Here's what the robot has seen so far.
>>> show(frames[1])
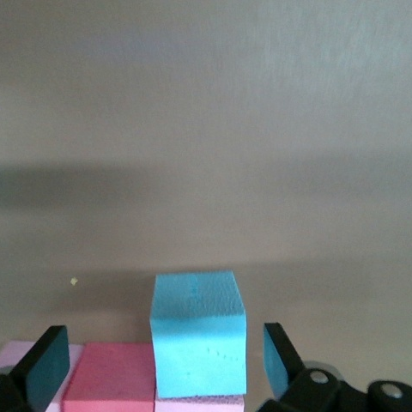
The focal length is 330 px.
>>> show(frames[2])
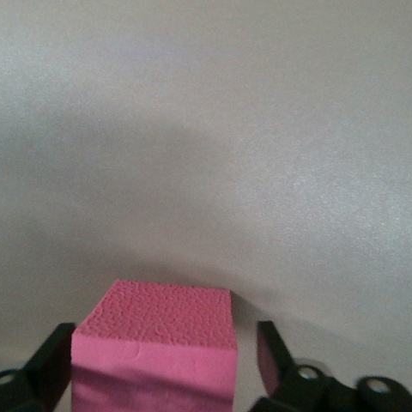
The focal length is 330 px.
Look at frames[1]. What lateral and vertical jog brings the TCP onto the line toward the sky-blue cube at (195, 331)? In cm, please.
right: 1.5 centimetres; down: 1.4 centimetres
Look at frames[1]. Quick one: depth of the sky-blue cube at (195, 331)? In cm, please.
roughly 18.9 centimetres
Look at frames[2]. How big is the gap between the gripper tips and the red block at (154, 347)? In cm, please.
roughly 5.2 centimetres
